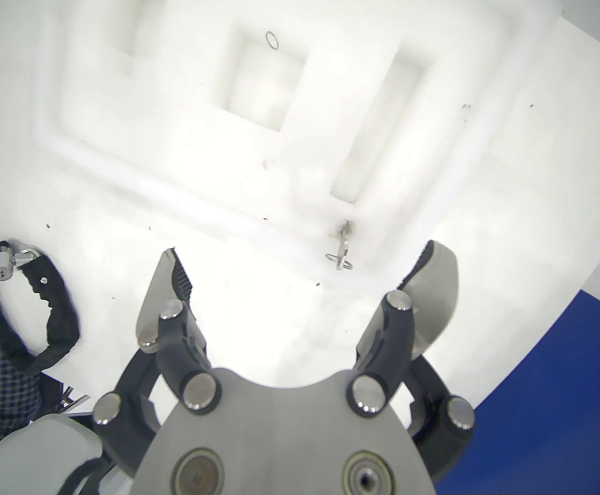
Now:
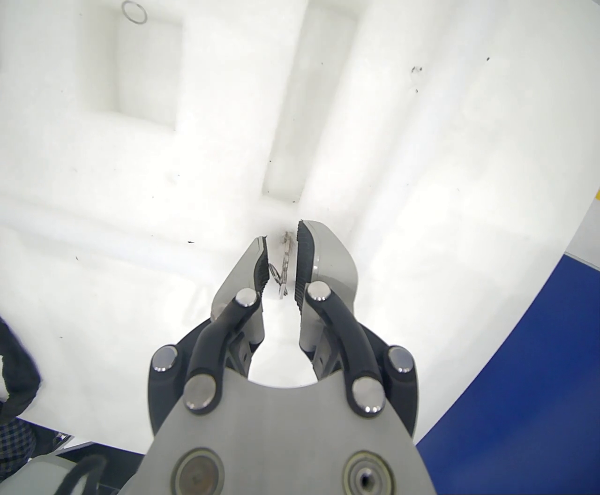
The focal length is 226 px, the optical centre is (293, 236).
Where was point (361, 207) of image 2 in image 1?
[407, 214]
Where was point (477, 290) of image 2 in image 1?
[497, 309]
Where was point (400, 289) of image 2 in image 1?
hidden
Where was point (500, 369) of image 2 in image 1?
[511, 391]
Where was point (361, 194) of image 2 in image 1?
[409, 204]
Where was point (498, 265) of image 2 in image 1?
[519, 287]
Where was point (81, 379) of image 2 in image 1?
[119, 341]
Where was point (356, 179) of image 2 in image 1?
[407, 190]
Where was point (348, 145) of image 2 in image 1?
[405, 162]
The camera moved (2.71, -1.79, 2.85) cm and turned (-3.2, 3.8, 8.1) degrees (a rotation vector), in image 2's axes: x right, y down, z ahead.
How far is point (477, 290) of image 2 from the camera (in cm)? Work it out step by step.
Match in image 1: (497, 309)
Lens distortion: too large to triangulate
Depth ≈ 19.7 cm
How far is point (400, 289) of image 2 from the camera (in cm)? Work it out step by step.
Match in image 1: hidden, so can't triangulate
Depth ≈ 19.7 cm
